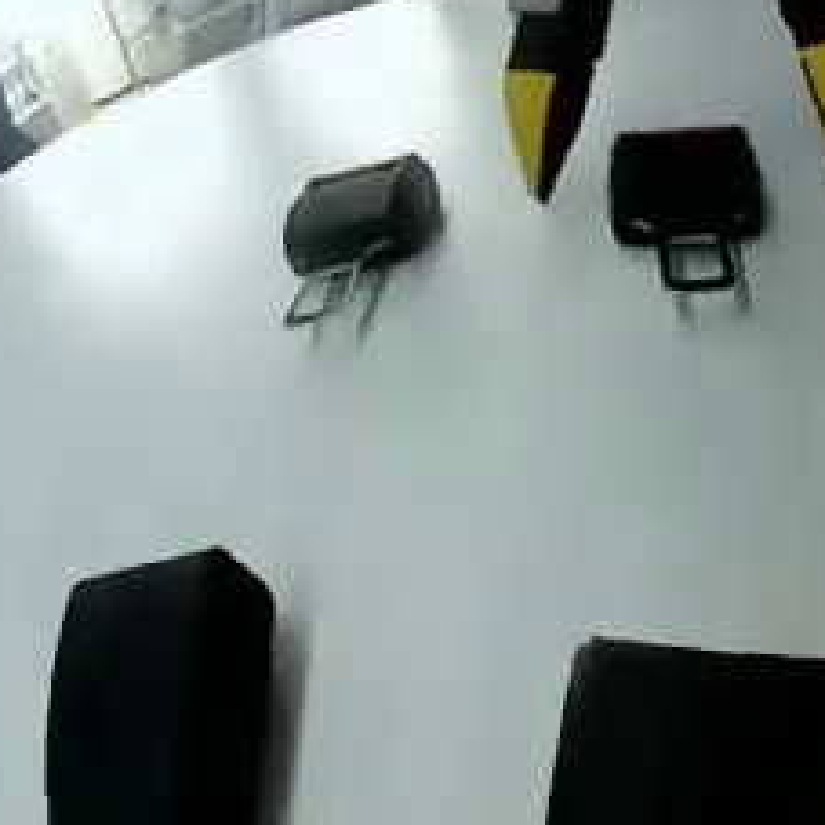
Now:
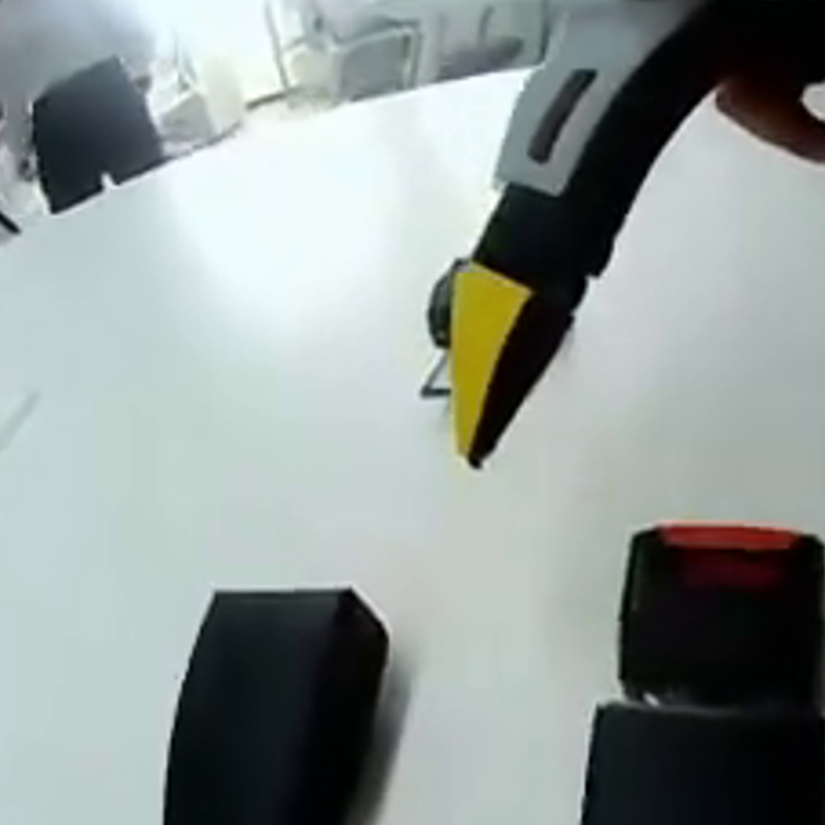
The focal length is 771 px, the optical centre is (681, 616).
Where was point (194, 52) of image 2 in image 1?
[39, 59]
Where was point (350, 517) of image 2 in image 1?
[220, 476]
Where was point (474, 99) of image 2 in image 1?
[323, 37]
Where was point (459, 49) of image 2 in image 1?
[305, 6]
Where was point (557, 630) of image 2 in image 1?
[464, 559]
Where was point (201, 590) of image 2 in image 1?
[73, 589]
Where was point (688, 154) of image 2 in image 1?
hidden
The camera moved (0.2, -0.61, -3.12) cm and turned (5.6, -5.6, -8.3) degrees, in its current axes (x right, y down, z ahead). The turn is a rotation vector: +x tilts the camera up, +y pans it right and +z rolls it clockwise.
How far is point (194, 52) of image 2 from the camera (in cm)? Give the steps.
In image 1: (39, 59)
Lens distortion: too large to triangulate
Depth ≈ 267.4 cm
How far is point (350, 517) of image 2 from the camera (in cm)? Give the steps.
In image 1: (220, 476)
Lens distortion: too large to triangulate
Depth ≈ 24.1 cm
